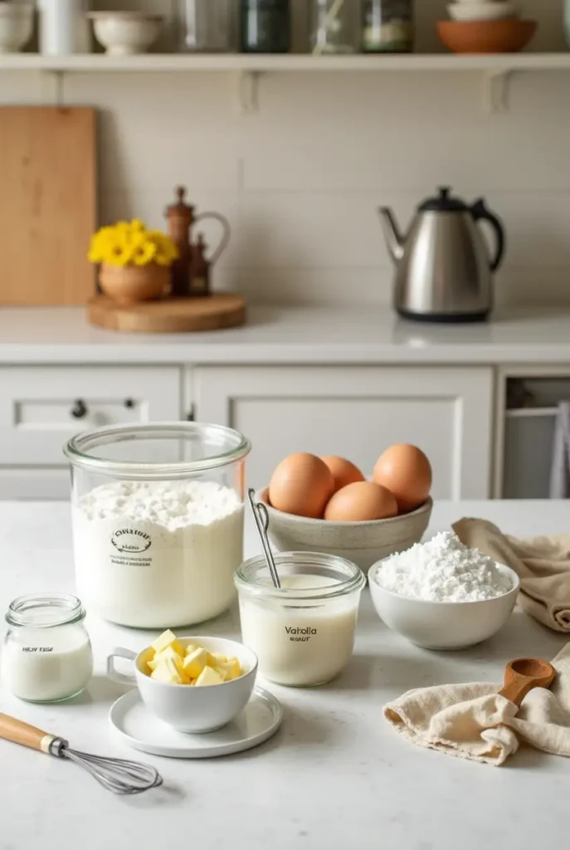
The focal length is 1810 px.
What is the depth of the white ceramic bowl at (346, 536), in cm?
140.0
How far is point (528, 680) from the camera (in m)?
1.233
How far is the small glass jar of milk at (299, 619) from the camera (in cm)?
124.7
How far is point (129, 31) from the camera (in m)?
2.533
